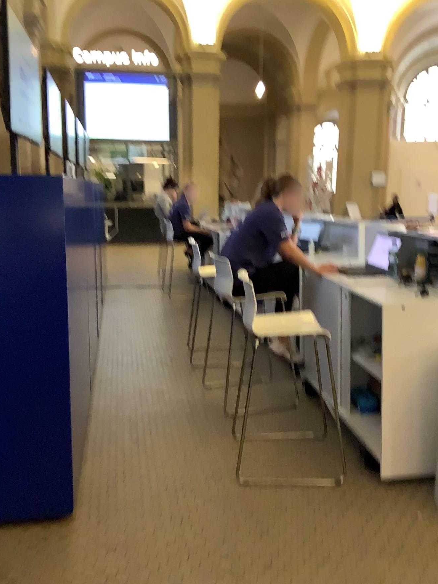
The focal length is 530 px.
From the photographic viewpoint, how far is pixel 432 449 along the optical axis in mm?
2649

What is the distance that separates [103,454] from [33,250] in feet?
4.19

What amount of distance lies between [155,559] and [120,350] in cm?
270

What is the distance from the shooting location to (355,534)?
2.26 metres

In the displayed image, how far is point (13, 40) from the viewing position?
7.56ft

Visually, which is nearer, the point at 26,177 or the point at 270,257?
the point at 26,177

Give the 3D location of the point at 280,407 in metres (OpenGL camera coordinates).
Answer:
(0.41, -0.77, -3.57)

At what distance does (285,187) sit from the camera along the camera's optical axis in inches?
135

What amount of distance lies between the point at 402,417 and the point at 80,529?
155cm

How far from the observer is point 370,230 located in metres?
4.09

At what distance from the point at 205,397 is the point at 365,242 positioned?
1693 mm

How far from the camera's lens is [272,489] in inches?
102

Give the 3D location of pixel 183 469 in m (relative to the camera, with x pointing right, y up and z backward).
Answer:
(-0.18, -0.91, -2.76)

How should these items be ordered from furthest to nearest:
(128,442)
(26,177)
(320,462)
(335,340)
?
(335,340), (128,442), (320,462), (26,177)

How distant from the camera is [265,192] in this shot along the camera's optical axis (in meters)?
3.40

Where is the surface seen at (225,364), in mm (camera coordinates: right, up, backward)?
(55, -599, -4394)

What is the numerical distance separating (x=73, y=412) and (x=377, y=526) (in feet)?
6.01

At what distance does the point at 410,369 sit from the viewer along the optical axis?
8.34 ft

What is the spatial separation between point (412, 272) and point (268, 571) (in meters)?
2.03

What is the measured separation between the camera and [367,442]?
2798 mm

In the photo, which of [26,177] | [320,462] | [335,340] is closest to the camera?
[26,177]

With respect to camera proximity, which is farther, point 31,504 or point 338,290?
point 338,290

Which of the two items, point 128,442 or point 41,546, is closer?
point 41,546
